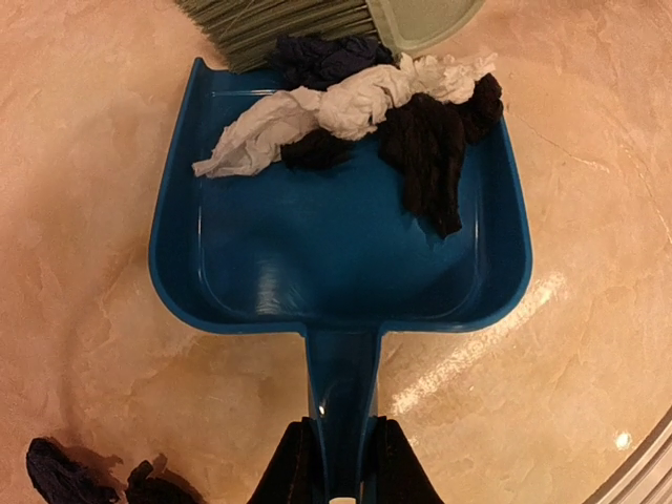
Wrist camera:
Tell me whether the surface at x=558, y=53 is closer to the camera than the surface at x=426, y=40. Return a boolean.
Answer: False
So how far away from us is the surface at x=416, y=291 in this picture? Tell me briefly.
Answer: 12.2 cm or so.
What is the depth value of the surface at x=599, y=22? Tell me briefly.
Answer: Depth: 15.7 cm.
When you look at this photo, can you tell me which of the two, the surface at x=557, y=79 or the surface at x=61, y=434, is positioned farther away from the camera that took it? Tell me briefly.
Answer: The surface at x=557, y=79, by depth.
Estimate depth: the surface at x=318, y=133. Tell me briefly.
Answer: 11.8 cm or so.
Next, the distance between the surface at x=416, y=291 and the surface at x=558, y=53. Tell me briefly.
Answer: They're about 15.2 cm apart.
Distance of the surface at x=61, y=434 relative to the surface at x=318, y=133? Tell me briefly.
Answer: Best guess: 17.7 cm.
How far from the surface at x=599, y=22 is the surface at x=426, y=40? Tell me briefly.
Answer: About 14.1 cm, straight-line.
